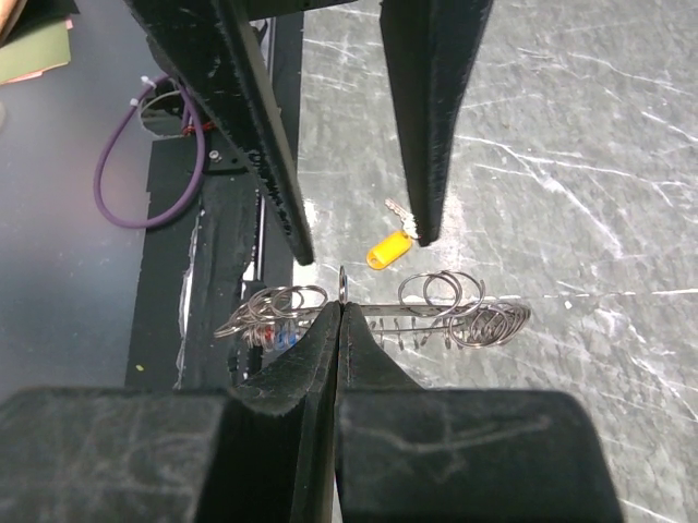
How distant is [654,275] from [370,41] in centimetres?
39.4

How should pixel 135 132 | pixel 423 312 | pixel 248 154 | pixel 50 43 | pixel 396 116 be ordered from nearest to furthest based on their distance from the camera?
pixel 248 154 → pixel 396 116 → pixel 423 312 → pixel 135 132 → pixel 50 43

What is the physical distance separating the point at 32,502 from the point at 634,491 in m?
0.42

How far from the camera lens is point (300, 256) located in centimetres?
12.8

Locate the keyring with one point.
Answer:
(484, 325)

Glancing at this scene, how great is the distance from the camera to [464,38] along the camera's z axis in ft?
0.30

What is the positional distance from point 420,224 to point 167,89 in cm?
48.3

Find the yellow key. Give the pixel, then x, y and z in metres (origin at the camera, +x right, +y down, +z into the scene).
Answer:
[386,250], at (0.028, -0.009, 0.414)

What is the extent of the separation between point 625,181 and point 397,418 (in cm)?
47.7

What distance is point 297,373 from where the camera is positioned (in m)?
0.09

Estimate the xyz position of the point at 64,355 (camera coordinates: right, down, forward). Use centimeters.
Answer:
(-28.2, 9.3, 41.0)

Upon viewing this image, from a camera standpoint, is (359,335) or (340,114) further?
(340,114)

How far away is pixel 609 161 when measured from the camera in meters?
0.43

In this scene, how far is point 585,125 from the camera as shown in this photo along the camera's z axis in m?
0.45

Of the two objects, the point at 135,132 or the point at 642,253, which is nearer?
the point at 642,253

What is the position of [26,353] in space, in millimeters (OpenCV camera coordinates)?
(-323, 92, 414)

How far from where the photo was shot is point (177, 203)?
43.5 centimetres

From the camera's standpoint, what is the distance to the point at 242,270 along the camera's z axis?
0.42 metres

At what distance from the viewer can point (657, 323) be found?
0.37 m
